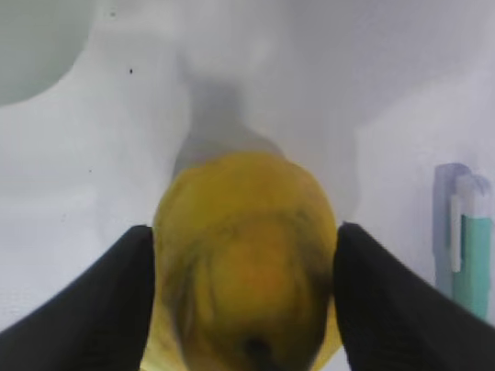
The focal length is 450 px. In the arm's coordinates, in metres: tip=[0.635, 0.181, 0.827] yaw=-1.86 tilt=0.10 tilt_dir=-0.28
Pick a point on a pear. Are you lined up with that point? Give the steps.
Pear: pixel (244, 264)
Spot straight below the gripper: (243, 257)
Offset right in the picture ≈ 0.000 m
Offset up in the picture ≈ 0.008 m
Picture right, in the arm's axes = (cos(yaw), sin(yaw)) = (cos(-1.86), sin(-1.86)) = (-0.285, -0.958)
Picture up, in the arm's axes = (-sin(yaw), cos(yaw)) = (0.958, -0.285)
Move = offset right * picture right + offset up * picture up = 0.000 * (-0.285, -0.958) + 0.008 * (0.958, -0.285) = (0.008, -0.002) m
Goal = tip + move = (0.635, 0.181) + (0.008, -0.002) = (0.643, 0.179) m
Distance to move = sqrt(0.008^2 + (-0.002)^2) = 0.008 m
Lined up (within 0.02 m)? 0.008 < 0.02, so yes
